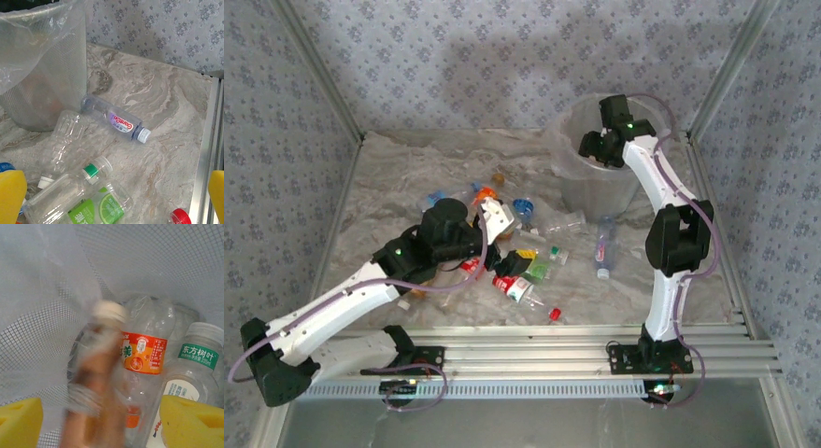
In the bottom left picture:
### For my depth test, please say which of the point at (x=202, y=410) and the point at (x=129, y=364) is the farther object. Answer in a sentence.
The point at (x=129, y=364) is deeper.

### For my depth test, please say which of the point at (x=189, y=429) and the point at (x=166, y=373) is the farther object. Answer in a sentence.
The point at (x=166, y=373) is deeper.

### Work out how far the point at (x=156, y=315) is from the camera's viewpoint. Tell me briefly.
Maybe 0.218 m.

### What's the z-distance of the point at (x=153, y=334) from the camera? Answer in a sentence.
I'd estimate 0.210 m.

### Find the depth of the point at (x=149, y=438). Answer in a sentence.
It's about 0.190 m away.

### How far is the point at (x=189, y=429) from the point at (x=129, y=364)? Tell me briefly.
Just about 0.144 m.

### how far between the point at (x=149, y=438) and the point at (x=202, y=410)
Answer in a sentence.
They're about 0.138 m apart.

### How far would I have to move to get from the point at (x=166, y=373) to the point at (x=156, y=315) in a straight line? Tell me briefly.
Around 0.068 m.

